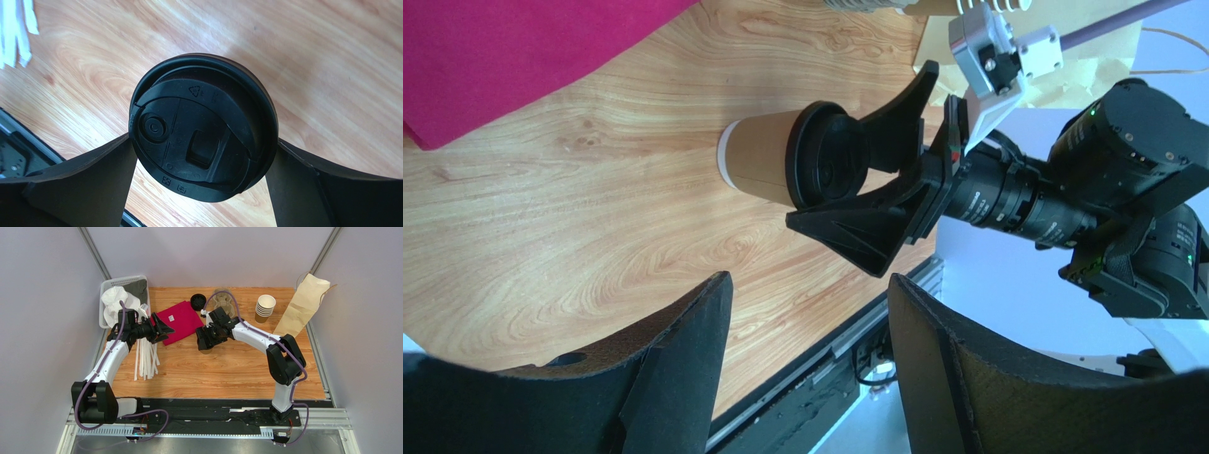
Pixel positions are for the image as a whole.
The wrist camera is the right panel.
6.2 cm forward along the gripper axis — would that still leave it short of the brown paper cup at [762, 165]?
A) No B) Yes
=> B
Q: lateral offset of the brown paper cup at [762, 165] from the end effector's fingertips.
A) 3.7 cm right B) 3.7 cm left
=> B
